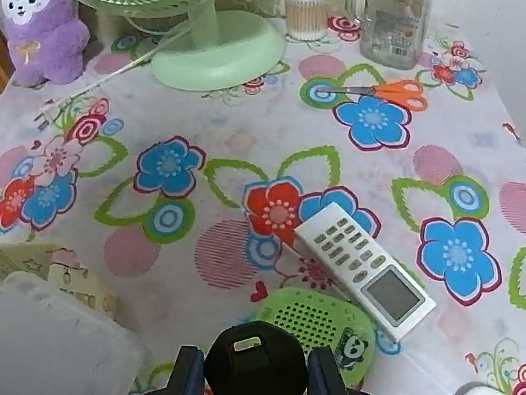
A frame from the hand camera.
Operator: A list of the two items meant to run from left to right was accidentally written right to left. Which item heads that mistaken list, the white remote or the key at x=256, y=372? Answer in JSON.
Robot: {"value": "the white remote"}
Operator: From the camera's viewpoint, should the white remote be moved left or right to close the sideways gap to the key at x=256, y=372? Answer in JSON.
Robot: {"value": "left"}
Operator: To focus on the key at x=256, y=372 instead of the white remote, should a photographer set the lens nearer or farther? Answer in JSON.
Robot: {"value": "nearer"}
Operator: Suppose the key at x=256, y=372 and the white remote were shifted, keeping their distances from the camera, so it looked straight through both. Which would be at the back, the white remote or the key at x=256, y=372? Answer in JSON.
Robot: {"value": "the white remote"}
